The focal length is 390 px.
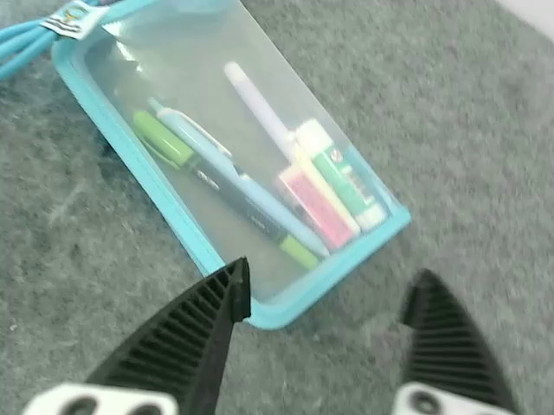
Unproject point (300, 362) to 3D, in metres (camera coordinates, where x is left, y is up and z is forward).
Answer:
(-0.009, -0.088, 0.221)

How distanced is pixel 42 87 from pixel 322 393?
24.1cm

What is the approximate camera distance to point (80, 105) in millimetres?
234

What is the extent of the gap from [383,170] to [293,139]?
0.068 meters

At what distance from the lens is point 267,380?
0.215m

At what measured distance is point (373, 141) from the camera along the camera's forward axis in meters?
0.281

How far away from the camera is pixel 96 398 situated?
0.235 ft

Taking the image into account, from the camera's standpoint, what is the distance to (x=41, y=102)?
0.751 feet

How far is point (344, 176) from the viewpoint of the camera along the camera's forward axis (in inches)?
10.43

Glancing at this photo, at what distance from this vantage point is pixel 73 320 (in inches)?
7.88

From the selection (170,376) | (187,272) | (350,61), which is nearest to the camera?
(170,376)

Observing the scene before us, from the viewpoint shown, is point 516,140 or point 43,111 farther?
point 516,140

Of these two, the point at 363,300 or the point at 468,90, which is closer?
the point at 363,300

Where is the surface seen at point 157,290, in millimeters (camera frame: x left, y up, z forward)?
(70, -45, 214)

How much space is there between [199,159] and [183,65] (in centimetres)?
6.9

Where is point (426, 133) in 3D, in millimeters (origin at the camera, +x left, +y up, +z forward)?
(-107, 56, 295)

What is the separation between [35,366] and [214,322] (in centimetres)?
14.5

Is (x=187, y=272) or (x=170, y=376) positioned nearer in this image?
(x=170, y=376)

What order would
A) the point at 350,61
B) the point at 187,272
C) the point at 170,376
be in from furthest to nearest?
the point at 350,61
the point at 187,272
the point at 170,376

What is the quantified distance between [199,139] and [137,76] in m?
0.057

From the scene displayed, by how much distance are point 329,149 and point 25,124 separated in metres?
0.184

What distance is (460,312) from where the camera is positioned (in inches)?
4.05

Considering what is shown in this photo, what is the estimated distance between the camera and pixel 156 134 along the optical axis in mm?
240
